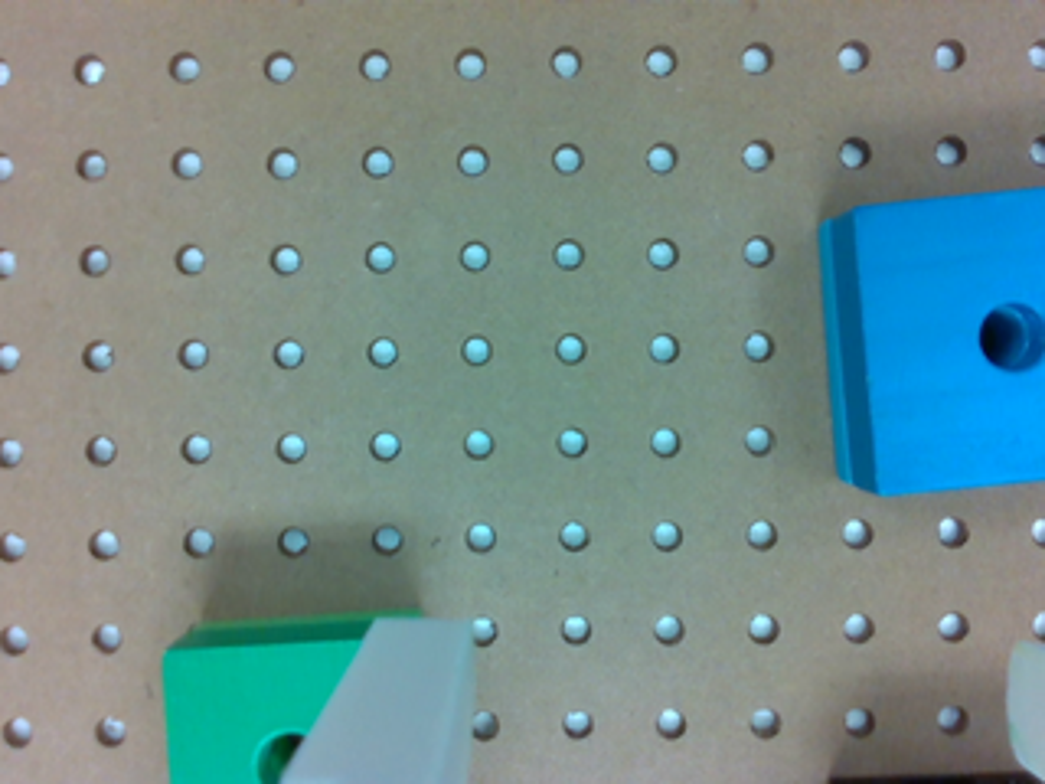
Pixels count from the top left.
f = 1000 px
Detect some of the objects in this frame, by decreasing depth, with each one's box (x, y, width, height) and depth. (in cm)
green block: [163, 611, 255, 173], 24.1 cm
blue block: [820, 189, 225, 308], 23.8 cm

